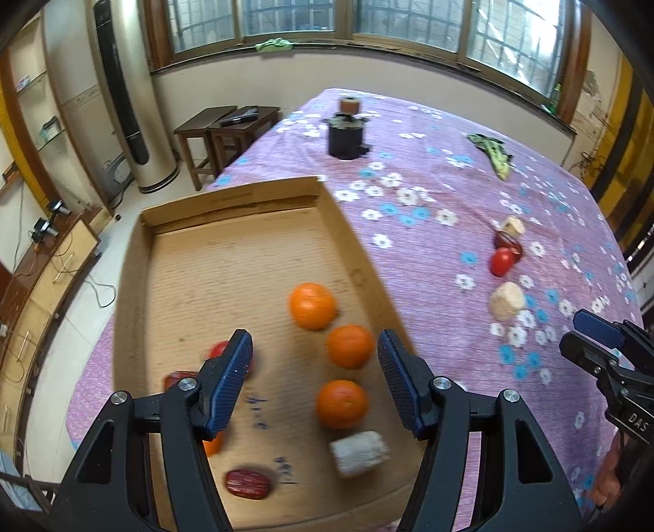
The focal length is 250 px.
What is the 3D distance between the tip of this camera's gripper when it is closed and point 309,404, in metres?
0.067

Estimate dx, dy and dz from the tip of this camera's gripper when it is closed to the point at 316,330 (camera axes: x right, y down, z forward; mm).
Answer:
(2, 14, 63)

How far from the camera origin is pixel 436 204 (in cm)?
28.9

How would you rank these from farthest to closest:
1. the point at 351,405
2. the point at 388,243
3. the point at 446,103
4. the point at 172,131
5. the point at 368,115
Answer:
the point at 172,131 → the point at 446,103 → the point at 368,115 → the point at 388,243 → the point at 351,405

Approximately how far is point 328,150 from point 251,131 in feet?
3.187

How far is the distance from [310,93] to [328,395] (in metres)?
1.446

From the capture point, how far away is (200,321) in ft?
0.624

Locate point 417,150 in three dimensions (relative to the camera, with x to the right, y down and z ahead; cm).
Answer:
(18.0, -20.6, 38.2)

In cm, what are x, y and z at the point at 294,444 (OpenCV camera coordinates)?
(-1.4, 11.9, 14.1)

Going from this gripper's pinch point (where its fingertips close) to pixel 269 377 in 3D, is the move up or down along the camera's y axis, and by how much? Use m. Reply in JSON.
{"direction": "down", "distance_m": 0.044}

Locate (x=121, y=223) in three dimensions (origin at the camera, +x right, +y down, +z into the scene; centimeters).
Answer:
(-137.1, -31.9, 138.3)

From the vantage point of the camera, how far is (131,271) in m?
0.183

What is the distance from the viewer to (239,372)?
9.5 centimetres

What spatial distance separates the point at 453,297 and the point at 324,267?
0.130m

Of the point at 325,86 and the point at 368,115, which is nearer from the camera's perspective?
the point at 368,115

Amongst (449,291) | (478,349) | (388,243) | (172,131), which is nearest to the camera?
(478,349)

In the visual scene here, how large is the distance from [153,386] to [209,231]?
0.542 feet

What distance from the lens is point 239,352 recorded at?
9.9 centimetres

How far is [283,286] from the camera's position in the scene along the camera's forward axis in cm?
21.7

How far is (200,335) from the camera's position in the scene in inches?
7.20

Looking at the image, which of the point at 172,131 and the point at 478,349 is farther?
the point at 172,131

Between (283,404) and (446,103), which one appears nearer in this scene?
(283,404)

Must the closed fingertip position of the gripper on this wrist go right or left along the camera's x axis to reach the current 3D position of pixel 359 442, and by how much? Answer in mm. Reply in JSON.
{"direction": "right", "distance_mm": 27}

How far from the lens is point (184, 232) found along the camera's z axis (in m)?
0.247

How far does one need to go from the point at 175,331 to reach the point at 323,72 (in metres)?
1.379

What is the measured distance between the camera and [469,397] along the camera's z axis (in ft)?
0.210

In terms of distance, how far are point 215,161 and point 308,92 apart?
0.660m
